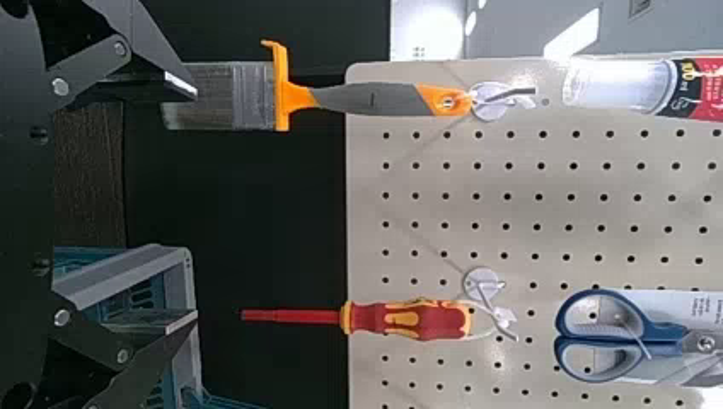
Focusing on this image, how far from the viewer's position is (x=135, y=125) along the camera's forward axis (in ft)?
1.333

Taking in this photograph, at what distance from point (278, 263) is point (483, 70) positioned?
0.286 metres

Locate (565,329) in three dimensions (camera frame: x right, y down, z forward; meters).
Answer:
(0.151, 0.091, 0.275)

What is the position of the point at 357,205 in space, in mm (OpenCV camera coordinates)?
(-7, -4, 373)

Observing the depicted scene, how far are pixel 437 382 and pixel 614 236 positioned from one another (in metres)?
0.229

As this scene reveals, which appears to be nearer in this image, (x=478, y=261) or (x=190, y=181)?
(x=478, y=261)

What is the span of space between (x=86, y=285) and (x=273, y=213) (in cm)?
21.0

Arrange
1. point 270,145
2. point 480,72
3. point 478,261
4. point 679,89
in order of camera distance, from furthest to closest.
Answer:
1. point 270,145
2. point 478,261
3. point 480,72
4. point 679,89

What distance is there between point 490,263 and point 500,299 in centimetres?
3.9

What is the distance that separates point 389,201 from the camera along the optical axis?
14.51 inches

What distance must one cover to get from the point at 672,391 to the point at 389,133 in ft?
1.235

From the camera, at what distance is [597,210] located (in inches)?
13.59

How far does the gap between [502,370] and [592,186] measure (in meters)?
0.204

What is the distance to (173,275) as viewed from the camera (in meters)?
0.285

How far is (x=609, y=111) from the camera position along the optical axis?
33.2cm

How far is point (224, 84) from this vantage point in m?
0.277

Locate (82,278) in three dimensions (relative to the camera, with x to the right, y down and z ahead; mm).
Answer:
(-160, 40, 209)

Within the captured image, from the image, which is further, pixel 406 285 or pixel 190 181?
pixel 190 181

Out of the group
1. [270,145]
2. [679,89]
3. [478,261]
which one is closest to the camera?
[679,89]

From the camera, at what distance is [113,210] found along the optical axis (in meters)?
0.414

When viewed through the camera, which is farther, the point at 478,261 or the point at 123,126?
the point at 123,126

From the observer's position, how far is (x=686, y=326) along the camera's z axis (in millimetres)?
268

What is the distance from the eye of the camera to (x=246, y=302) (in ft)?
1.377
